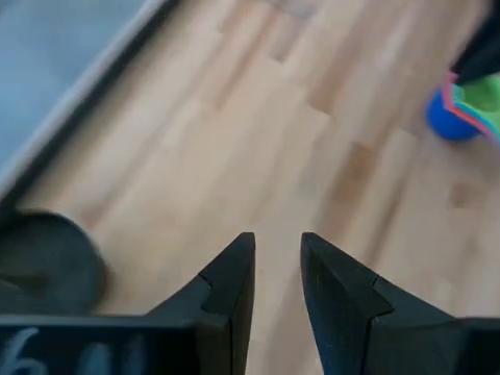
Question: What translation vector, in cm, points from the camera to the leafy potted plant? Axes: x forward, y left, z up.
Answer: 30.1, 20.1, -7.2

